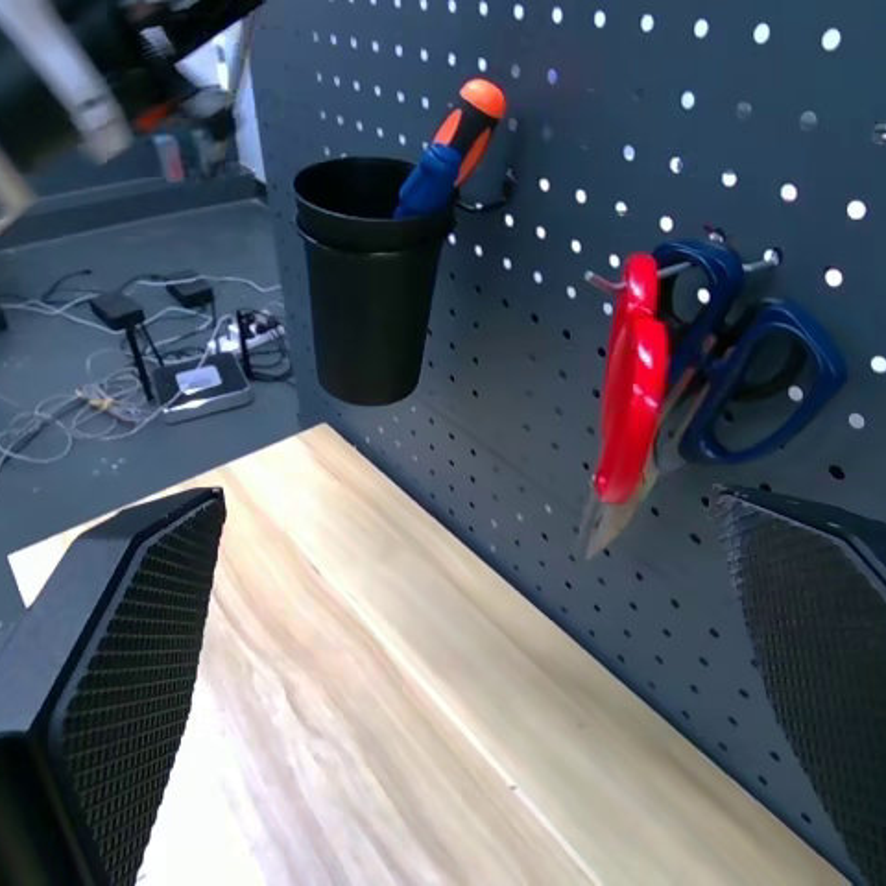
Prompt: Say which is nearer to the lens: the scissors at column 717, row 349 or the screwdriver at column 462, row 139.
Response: The scissors.

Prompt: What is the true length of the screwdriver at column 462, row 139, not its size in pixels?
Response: 66 mm.

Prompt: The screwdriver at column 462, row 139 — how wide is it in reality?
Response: 23 mm.

